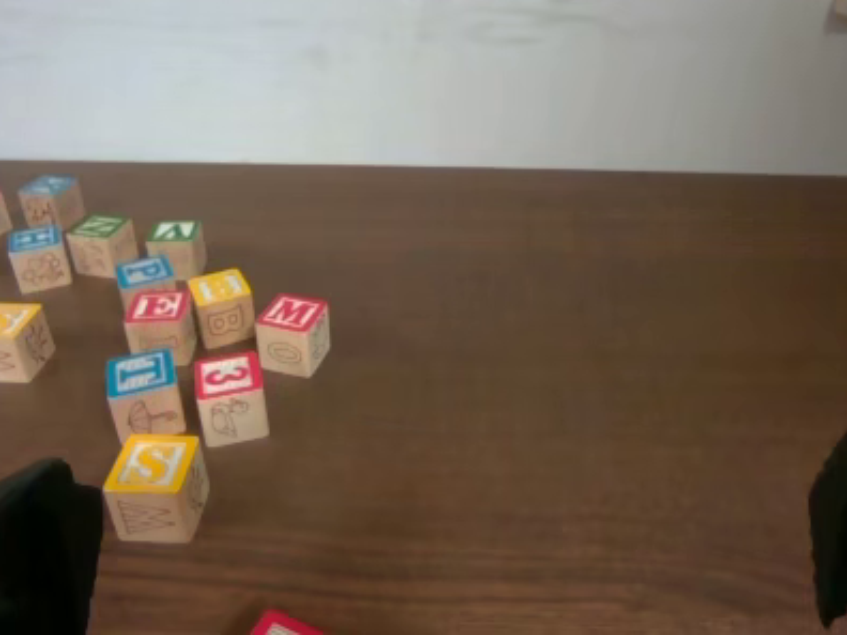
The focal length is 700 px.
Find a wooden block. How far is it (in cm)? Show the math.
Position in the image: (157, 488)
Endpoints: (156, 435), (156, 541)
Size in pixels = 541 - 435 = 106 px
Real size ≈ 4.3 cm
Depth = focal length * real size / size in pixels = 700 * 4.3 / 106 = 28.4 cm
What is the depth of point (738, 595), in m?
0.269
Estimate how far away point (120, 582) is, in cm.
26.8
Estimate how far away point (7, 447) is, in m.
0.329
